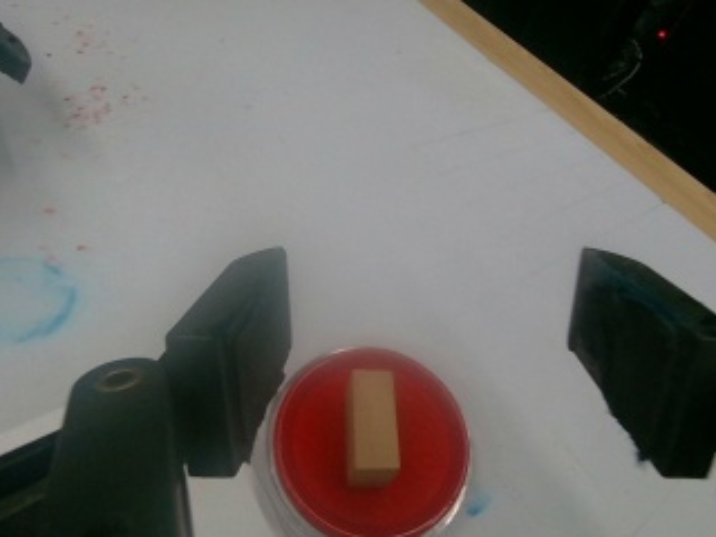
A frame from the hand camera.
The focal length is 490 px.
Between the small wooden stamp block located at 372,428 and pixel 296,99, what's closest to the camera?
The nearer one is the small wooden stamp block located at 372,428.
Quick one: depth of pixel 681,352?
68 millimetres from the camera.
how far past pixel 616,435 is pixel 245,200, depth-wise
Around 54 millimetres deeper.
